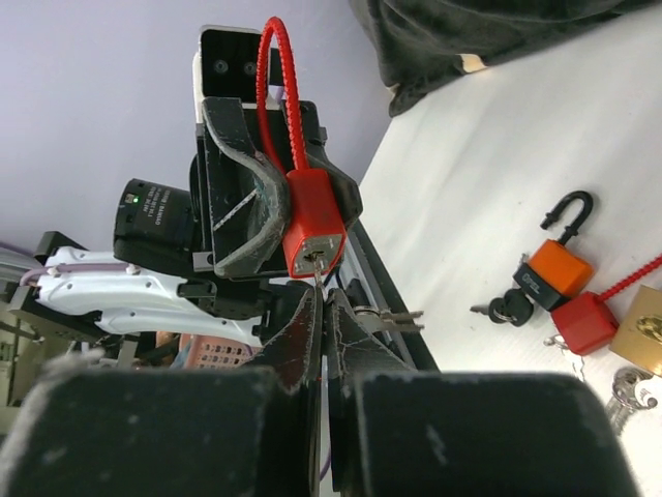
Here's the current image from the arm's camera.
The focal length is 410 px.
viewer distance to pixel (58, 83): 59.1 cm
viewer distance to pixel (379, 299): 54.7 cm
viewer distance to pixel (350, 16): 61.1 cm
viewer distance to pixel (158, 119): 64.4 cm
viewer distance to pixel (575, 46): 35.3 cm
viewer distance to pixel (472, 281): 39.7 cm
